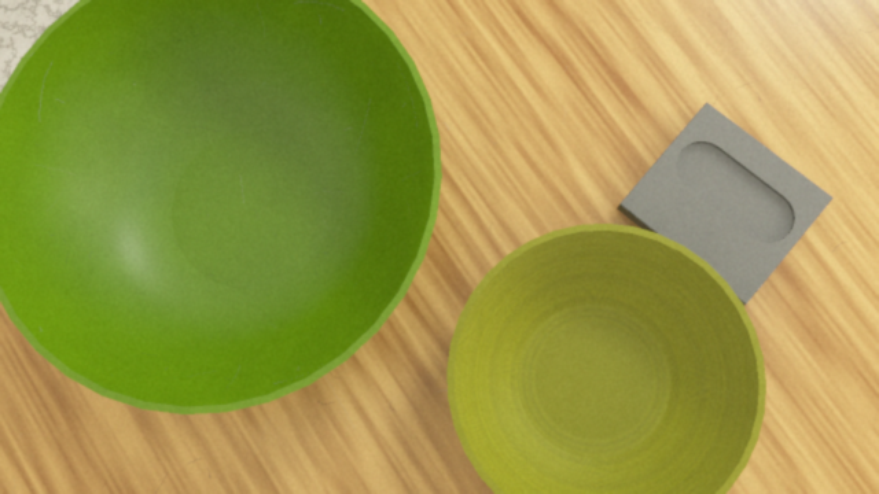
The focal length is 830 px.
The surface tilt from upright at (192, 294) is 74°.
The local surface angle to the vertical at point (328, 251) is 75°.
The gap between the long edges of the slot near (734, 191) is 1.0 inches.
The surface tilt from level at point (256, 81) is 38°.
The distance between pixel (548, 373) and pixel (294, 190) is 6.0 inches.
